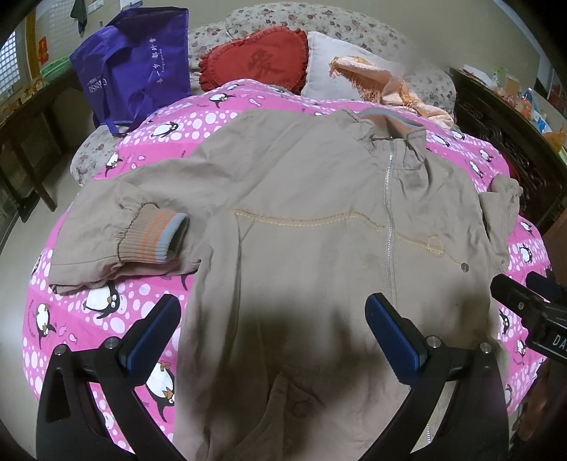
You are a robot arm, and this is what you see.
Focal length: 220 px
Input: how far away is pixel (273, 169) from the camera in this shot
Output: 10 in, roughly.
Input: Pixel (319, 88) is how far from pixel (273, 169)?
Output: They're about 23 in apart.
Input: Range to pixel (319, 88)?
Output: It's about 25 in away.
